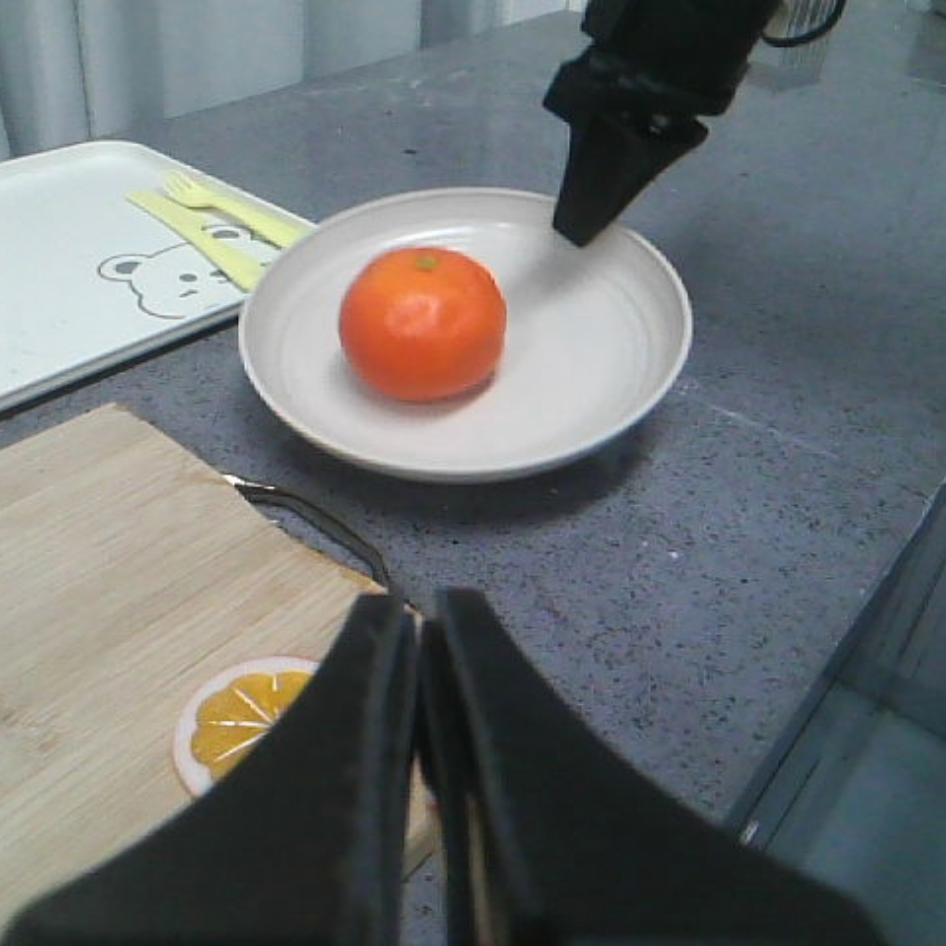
Input: Estimate depth: the glossy orange located at <422, 324>. I need it in meters. Reply in plain English.
Output: The range from the camera to the glossy orange located at <422, 324> is 0.39 m.
Input: open gripper how much for the glossy orange located at <422, 324> (meters)? Reply in plain English.
Output: Edge to edge, the glossy orange located at <422, 324> spans 0.07 m.
Input: Which object, the wooden cutting board or the plate located at <598, 339>, has more distance to the camera? Reply in plain English.
Output: Between the wooden cutting board and the plate located at <598, 339>, the one lying at greater depth is the plate.
